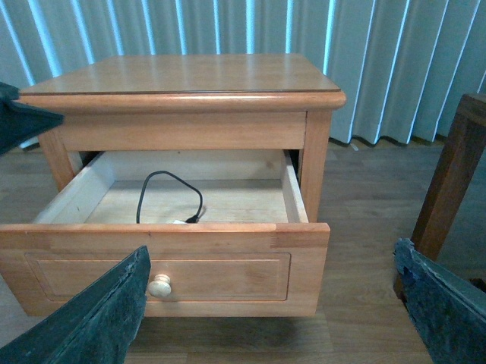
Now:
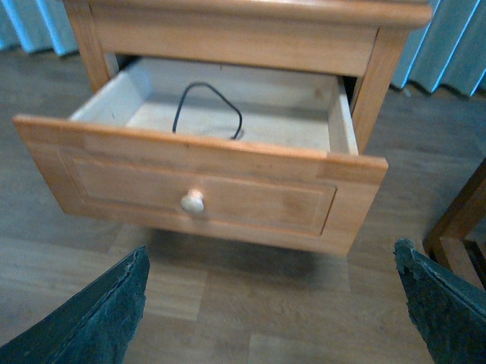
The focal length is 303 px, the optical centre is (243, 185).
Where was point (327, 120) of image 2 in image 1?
[281, 188]
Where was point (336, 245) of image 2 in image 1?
[302, 307]
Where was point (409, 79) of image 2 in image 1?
[353, 135]
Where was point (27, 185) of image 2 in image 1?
out of view
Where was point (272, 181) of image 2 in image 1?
[232, 256]
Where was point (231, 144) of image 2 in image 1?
[190, 227]
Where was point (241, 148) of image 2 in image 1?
[199, 230]
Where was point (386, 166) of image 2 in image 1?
[328, 229]
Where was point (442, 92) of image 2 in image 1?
[383, 143]
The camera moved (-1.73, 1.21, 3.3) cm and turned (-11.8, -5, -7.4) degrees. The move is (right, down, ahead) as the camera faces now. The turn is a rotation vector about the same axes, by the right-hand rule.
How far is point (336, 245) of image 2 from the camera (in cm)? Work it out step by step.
In image 1: (302, 307)
Lens distortion: small
Without the rotation = (302, 307) rotated by (11.8, 5, 7.4) degrees = (314, 249)
Parallax in x = 314 - 336 = -22 px
Pixels from centre = 314 - 243 = 71 px
Depth = (focal length * move right - pixels from centre * move ahead) / parallax = (303 * (-1.73) - 71 * 3.3) / (-22) = (-524.19 - 234.3) / (-22) = -758.49 / (-22) = 34.5 cm
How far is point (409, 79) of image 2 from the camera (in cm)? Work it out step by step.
In image 1: (353, 135)
Lens distortion: small
Without the rotation = (353, 135) rotated by (11.8, 5, 7.4) degrees = (401, 83)
Parallax in x = 401 - 409 = -8 px, too small to triangulate
Depth: about 130.7 cm
